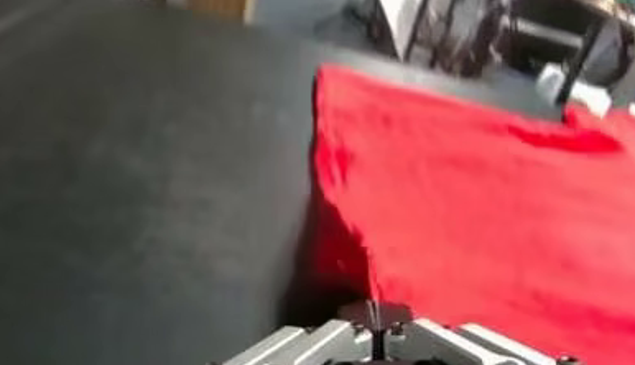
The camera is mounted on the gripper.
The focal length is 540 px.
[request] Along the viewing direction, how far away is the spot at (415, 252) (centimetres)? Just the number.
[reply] 34.9
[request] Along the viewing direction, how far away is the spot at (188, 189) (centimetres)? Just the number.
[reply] 36.5
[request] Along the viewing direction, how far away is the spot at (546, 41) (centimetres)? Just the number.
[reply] 377.6
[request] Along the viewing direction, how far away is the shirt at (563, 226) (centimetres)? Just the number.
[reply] 41.8
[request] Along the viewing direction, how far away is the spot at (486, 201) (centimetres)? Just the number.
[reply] 42.5
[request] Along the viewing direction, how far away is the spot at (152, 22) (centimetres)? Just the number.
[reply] 60.4
